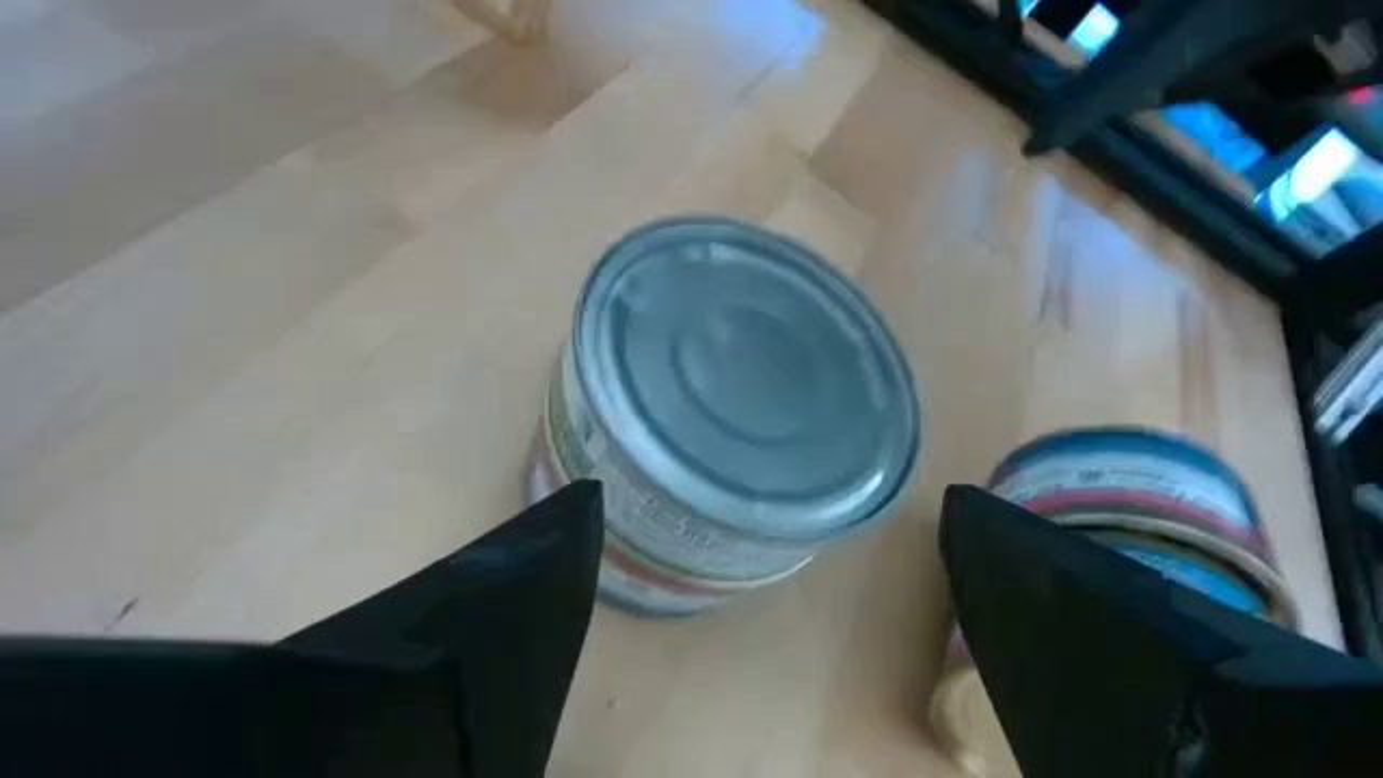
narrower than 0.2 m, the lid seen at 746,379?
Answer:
yes
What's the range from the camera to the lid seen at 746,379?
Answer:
6.1 in, roughly.
